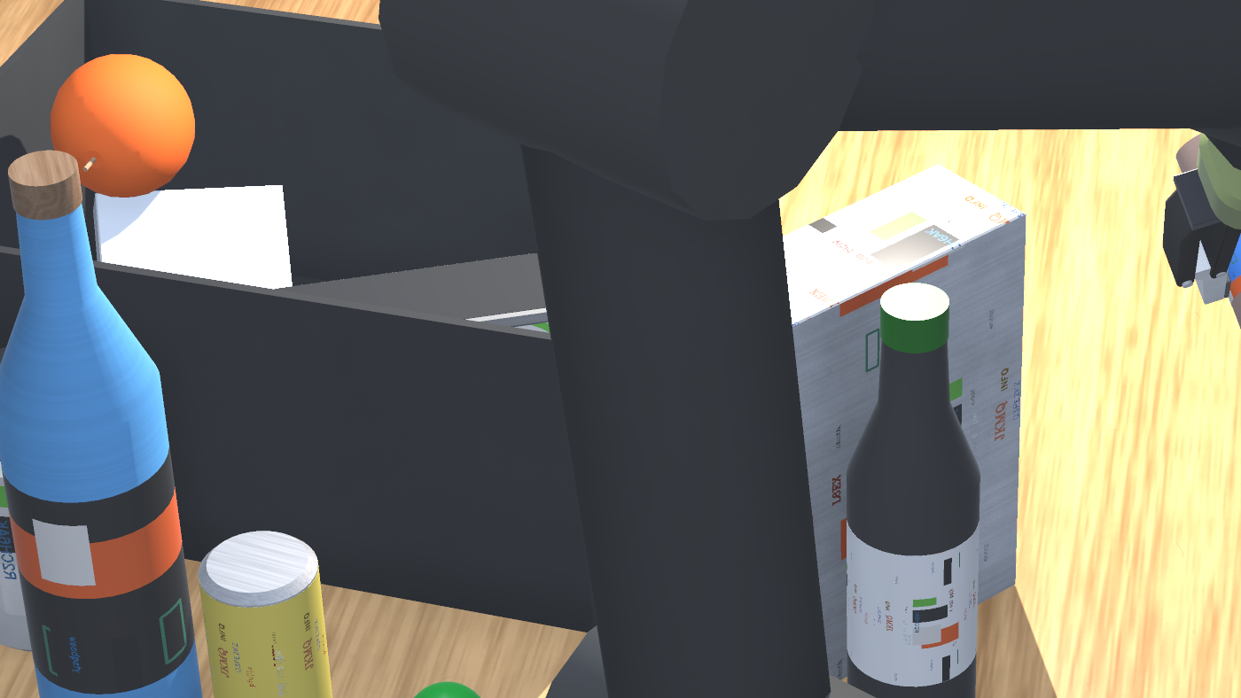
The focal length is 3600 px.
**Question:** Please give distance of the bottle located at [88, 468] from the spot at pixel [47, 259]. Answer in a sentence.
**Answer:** The distance is about 0.10 metres.

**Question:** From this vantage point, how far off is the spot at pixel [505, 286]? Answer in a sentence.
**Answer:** The spot at pixel [505, 286] sits about 1.87 metres away.

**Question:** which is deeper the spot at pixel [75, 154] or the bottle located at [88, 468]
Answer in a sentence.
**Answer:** I'd go with the spot at pixel [75, 154].

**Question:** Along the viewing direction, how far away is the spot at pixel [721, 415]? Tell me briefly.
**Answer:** Looks like 1.23 metres.

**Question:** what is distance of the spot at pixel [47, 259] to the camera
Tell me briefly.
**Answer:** 1.56 metres.

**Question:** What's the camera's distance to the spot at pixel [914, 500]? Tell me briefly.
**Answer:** 1.59 metres or so.

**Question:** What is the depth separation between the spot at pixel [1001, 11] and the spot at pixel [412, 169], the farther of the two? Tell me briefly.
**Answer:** Close to 0.76 metres.

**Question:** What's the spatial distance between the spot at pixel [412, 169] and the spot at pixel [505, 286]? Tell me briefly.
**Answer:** Around 0.12 metres.

